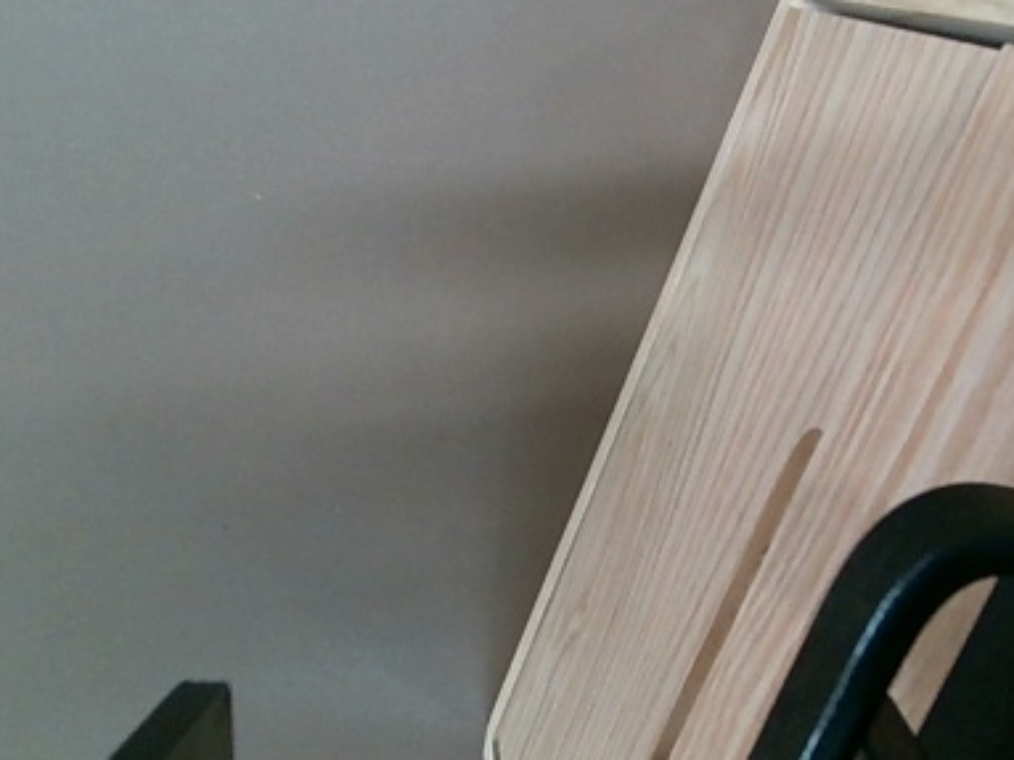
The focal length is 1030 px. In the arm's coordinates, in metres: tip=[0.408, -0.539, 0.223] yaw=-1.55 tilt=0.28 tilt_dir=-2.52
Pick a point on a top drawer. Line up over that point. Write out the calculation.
Top drawer: pixel (994, 337)
Going straight down, the gripper lands at: (467, 243)
Error right in the picture ~ 0.080 m
Error up in the picture ~ 0.043 m, ignoring height (the point only appears below the landing spot because of the viewpoint)
Picture right, in the arm's axes = (cos(yaw), sin(yaw)) = (cos(-1.55), sin(-1.55)) = (0.021, -1.000)
Picture up, in the arm's axes = (-sin(yaw), cos(yaw)) = (1.000, 0.021)
Move = error right * picture right + error up * picture up = 0.080 * (0.021, -1.000) + 0.043 * (1.000, 0.021) = (0.045, -0.079) m
New position = tip + move = (0.408, -0.539) + (0.045, -0.079) = (0.453, -0.618) m
Distance to move = sqrt(0.045**2 + (-0.079)**2) = 0.091 m
Lined up before moving (within 0.02 m)? 0.091 >= 0.02, so no
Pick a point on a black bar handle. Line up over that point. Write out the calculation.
Black bar handle: pixel (859, 642)
Going straight down, the gripper lands at: (467, 243)
Error right in the picture ~ 0.039 m
Error up in the picture ~ 0.027 m, ignoring height (the point only appears below the landing spot because of the viewpoint)
Picture right, in the arm's axes = (cos(yaw), sin(yaw)) = (cos(-1.55), sin(-1.55)) = (0.021, -1.000)
Picture up, in the arm's axes = (-sin(yaw), cos(yaw)) = (1.000, 0.021)
Move = error right * picture right + error up * picture up = 0.039 * (0.021, -1.000) + 0.027 * (1.000, 0.021) = (0.028, -0.038) m
New position = tip + move = (0.408, -0.539) + (0.028, -0.038) = (0.436, -0.577) m
Distance to move = sqrt(0.028**2 + (-0.038)**2) = 0.047 m
Lined up before moving (within 0.02 m)? 0.047 >= 0.02, so no
